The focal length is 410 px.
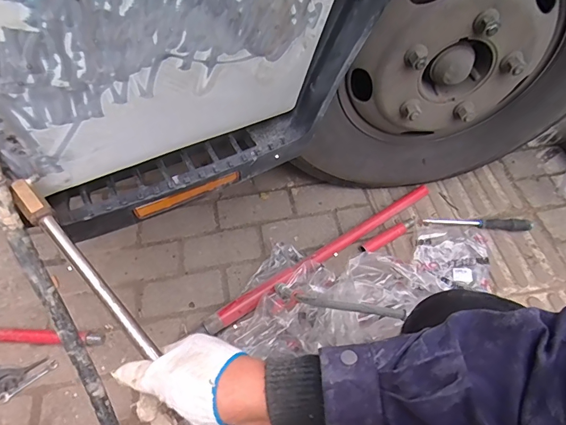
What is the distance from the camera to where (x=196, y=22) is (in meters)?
0.40

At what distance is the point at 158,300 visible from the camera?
36.64 inches

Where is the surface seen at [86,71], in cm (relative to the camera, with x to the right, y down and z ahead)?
(-18.5, -13.3, 38.7)

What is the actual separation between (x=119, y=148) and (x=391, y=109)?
0.54 metres

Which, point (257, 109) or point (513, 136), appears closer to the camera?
point (257, 109)

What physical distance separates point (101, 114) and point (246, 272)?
1.909 feet

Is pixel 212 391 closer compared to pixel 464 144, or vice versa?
pixel 212 391

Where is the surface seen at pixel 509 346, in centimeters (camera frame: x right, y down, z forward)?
(17.3, 10.3, 31.2)

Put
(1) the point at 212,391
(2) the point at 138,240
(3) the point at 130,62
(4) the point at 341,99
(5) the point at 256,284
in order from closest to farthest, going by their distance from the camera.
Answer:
(1) the point at 212,391
(3) the point at 130,62
(4) the point at 341,99
(5) the point at 256,284
(2) the point at 138,240

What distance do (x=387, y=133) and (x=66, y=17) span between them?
0.67 meters

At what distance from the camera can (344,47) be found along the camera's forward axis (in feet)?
1.60

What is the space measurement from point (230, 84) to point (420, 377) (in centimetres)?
36.1

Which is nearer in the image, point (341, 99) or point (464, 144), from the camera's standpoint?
point (341, 99)

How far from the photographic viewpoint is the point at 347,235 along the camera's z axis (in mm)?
962

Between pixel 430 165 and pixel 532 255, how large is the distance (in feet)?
1.03

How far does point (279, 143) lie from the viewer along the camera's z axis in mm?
575

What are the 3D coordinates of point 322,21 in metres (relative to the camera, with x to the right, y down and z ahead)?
(0.045, -0.216, 0.463)

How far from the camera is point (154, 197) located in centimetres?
53.7

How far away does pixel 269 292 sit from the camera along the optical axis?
34.71 inches

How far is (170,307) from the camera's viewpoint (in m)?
0.92

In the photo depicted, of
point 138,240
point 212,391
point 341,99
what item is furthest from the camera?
point 138,240

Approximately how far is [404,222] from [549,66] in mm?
436

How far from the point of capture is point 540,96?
849 mm
